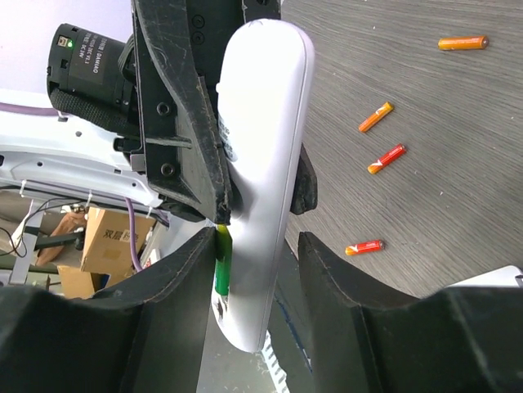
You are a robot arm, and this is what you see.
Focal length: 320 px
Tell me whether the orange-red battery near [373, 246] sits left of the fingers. No
